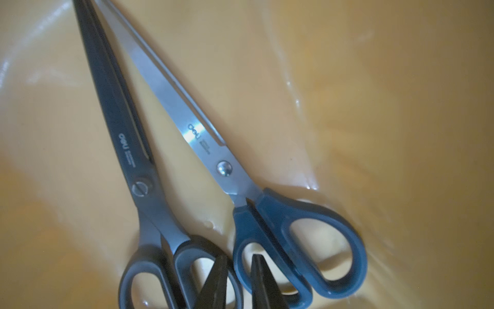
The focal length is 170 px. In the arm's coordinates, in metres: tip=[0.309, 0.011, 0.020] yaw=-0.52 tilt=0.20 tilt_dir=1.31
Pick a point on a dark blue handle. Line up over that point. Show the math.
Dark blue handle: at (253, 230)
Where the gripper would land: (242, 257)
Gap right in the image ≈ 0.004 m
Gap up in the image ≈ 0.019 m
Image right, in the arm's axes = (cos(yaw), sin(yaw)) = (cos(-0.52), sin(-0.52)) = (0.868, -0.497)
Image up, in the arm's axes = (-sin(yaw), cos(yaw)) = (0.497, 0.868)
Move = gap right × image right + gap up × image up = 0.004 × (0.868, -0.497) + 0.019 × (0.497, 0.868) = (0.013, 0.015) m
Target = tip + move = (0.309, 0.011) + (0.013, 0.015) = (0.322, 0.026) m
Length of the move = √(0.013² + 0.015²) = 0.01985 m
Lined up already (within 0.02 m)? 0.01985 < 0.02, so yes
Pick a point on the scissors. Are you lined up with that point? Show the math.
Scissors: at (158, 224)
Where the gripper would land: (242, 257)
Gap right in the image ≈ -0.048 m
Gap up in the image ≈ 0.017 m
Image right, in the arm's axes = (cos(yaw), sin(yaw)) = (cos(-0.52), sin(-0.52)) = (0.868, -0.497)
Image up, in the arm's axes = (-sin(yaw), cos(yaw)) = (0.497, 0.868)
Move = gap right × image right + gap up × image up = -0.048 × (0.868, -0.497) + 0.017 × (0.497, 0.868) = (-0.033, 0.039) m
Target = tip + move = (0.309, 0.011) + (-0.033, 0.039) = (0.276, 0.050) m
Length of the move = √((-0.033)² + 0.039²) = 0.051 m
Lined up (within 0.02 m)? 0.051 ≥ 0.02, so no
